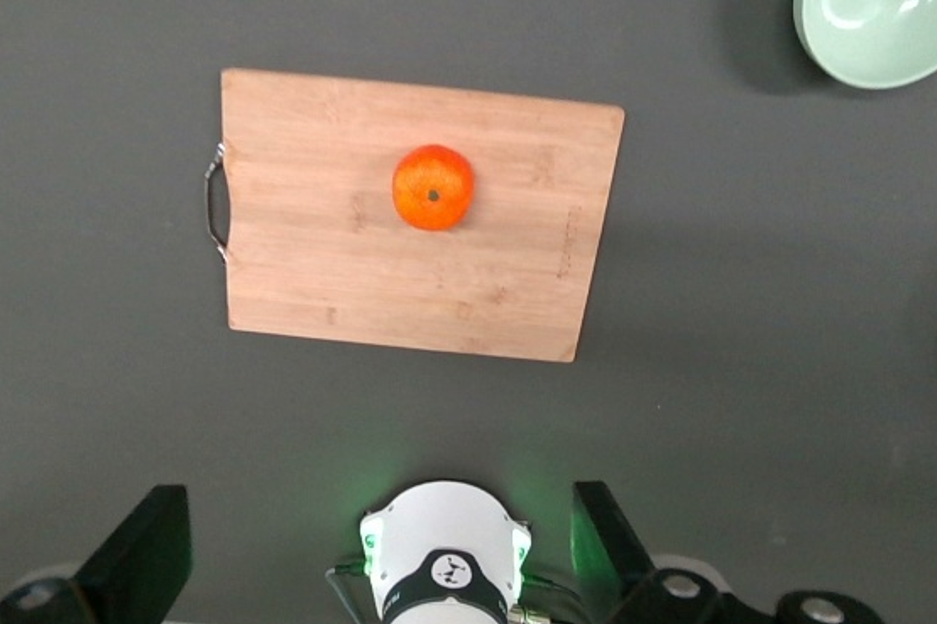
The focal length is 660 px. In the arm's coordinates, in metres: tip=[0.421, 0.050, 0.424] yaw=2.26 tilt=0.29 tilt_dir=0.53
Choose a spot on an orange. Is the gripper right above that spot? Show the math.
Orange: at (435, 188)
Where the gripper would land: (431, 183)
Offset right in the image: about 0.003 m
Offset up in the image: about -0.004 m
Image right, in the arm's axes = (cos(yaw), sin(yaw)) = (cos(2.26), sin(2.26)) = (-0.636, 0.772)
Image up, in the arm's axes = (-sin(yaw), cos(yaw)) = (-0.772, -0.636)
Move = offset right * image right + offset up * image up = 0.003 * (-0.636, 0.772) + (-0.004) * (-0.772, -0.636) = (0.001, 0.005) m
Goal = tip + move = (0.421, 0.050) + (0.001, 0.005) = (0.422, 0.055) m
Distance to move = sqrt(0.001^2 + 0.005^2) = 0.005 m
Lined up (within 0.02 m)? 0.005 < 0.02, so yes
